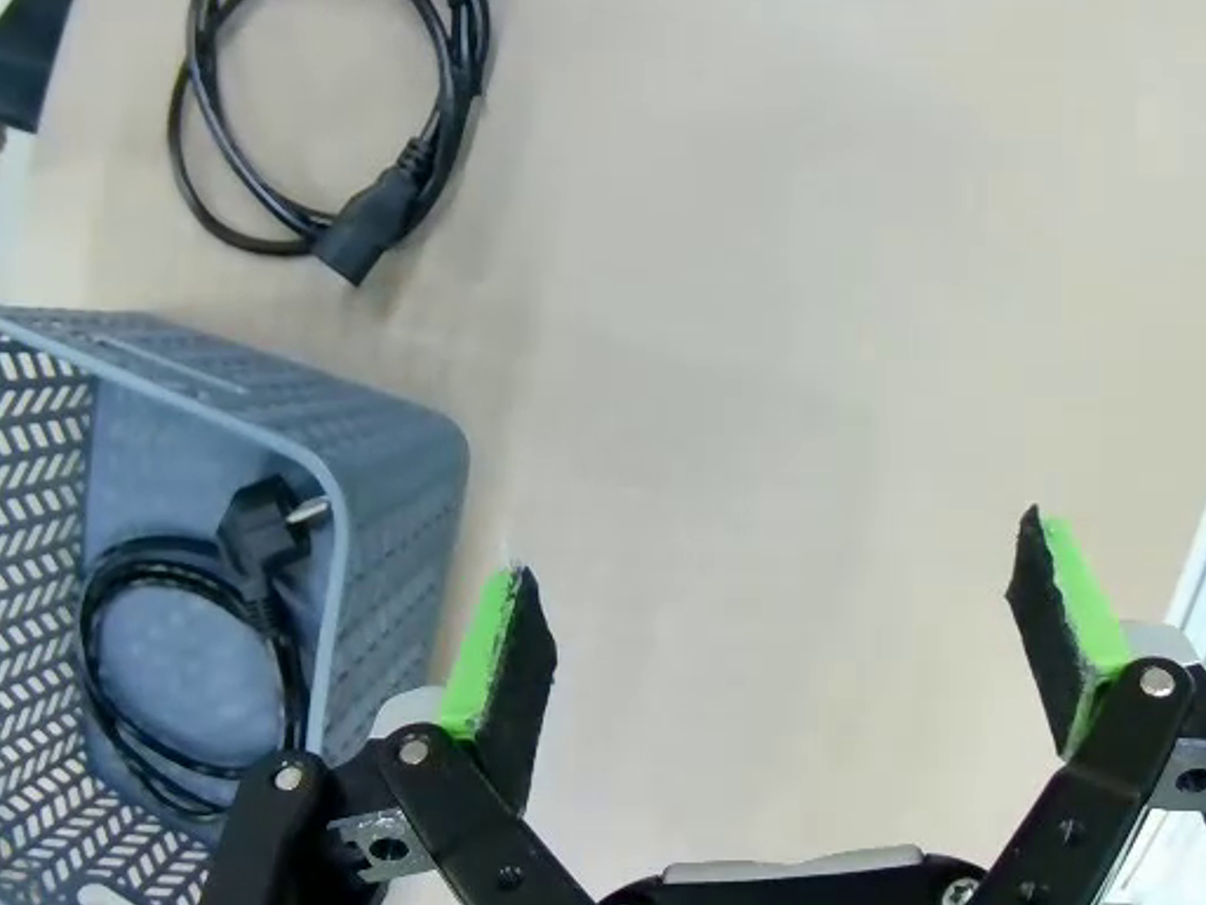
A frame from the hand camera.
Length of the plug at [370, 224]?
0.056 m
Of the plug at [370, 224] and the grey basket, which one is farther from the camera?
The grey basket
